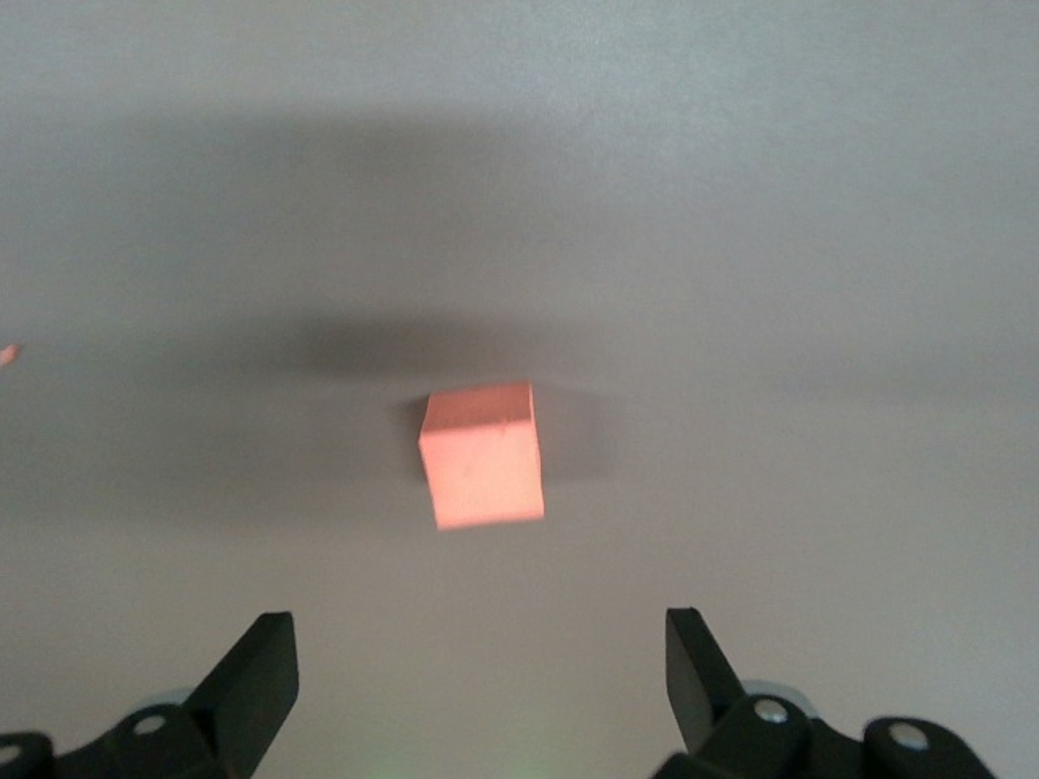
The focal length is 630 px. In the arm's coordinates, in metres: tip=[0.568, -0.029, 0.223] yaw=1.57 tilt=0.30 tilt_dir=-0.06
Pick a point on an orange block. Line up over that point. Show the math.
Orange block: at (478, 442)
Where the gripper would land: (507, 334)
Gap right in the picture: about -0.015 m
Gap up in the picture: about -0.043 m
Picture right, in the arm's axes = (cos(yaw), sin(yaw)) = (cos(1.57), sin(1.57)) = (0.001, 1.000)
Picture up, in the arm's axes = (-sin(yaw), cos(yaw)) = (-1.000, 0.001)
Move = gap right * picture right + gap up * picture up = -0.015 * (0.001, 1.000) + (-0.043) * (-1.000, 0.001) = (0.043, -0.015) m
New position = tip + move = (0.568, -0.029) + (0.043, -0.015) = (0.611, -0.044) m
Length of the move = sqrt(0.043^2 + (-0.015)^2) = 0.046 m
Already lined up (within 0.02 m)? 0.046 >= 0.02, so no
